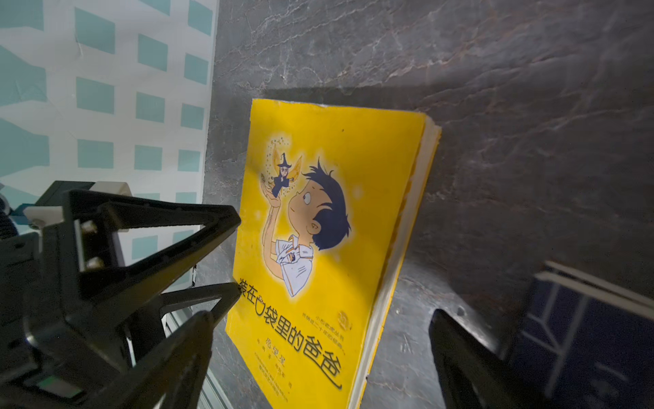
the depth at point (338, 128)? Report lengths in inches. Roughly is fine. 5 inches.
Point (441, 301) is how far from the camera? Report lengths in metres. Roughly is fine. 0.12 metres.
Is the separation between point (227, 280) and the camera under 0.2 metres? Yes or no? No.
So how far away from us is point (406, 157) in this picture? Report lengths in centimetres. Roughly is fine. 10 centimetres.
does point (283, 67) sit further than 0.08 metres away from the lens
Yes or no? Yes.
